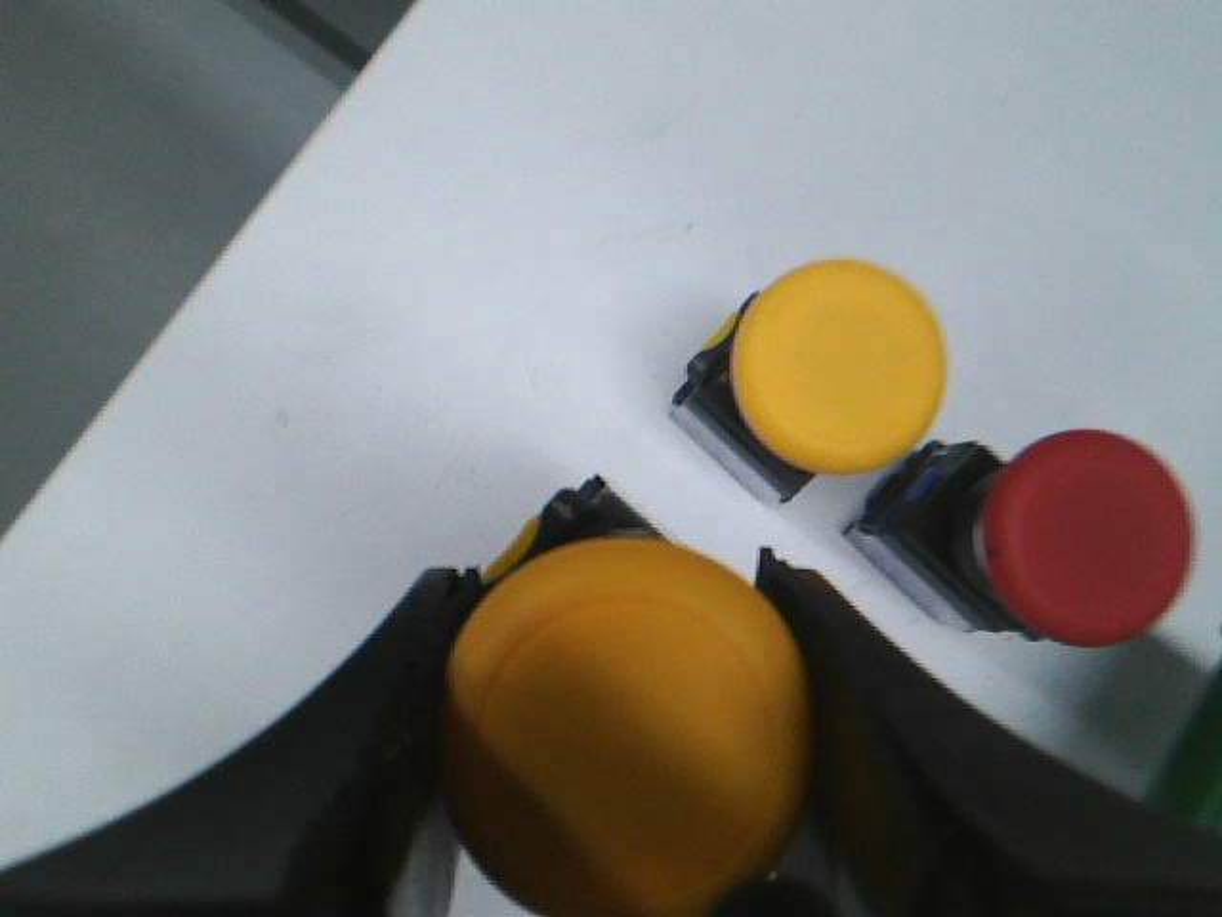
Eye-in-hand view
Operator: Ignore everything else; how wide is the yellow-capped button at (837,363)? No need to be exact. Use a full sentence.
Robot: Width-wise, the yellow-capped button at (837,363) comes in at 4 centimeters.
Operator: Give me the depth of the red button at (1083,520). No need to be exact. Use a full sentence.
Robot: Along the camera's viewing axis, the red button at (1083,520) is 17 centimeters out.
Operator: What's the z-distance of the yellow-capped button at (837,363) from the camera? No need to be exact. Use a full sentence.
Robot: From the lens, the yellow-capped button at (837,363) is about 17 centimeters away.
